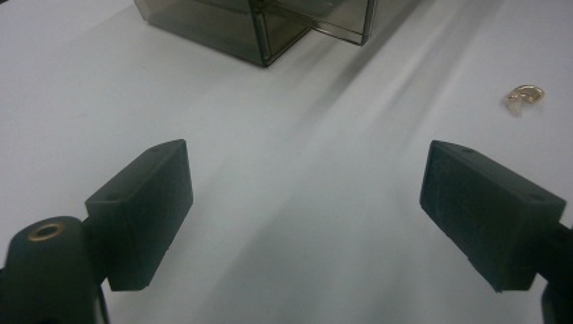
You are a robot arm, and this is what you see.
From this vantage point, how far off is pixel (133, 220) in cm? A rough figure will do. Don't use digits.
Seven centimetres

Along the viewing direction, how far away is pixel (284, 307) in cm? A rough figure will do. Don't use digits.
Eleven centimetres

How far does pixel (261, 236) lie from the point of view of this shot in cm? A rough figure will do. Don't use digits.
Twelve centimetres

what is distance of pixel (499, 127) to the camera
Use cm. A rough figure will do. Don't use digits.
Fourteen centimetres

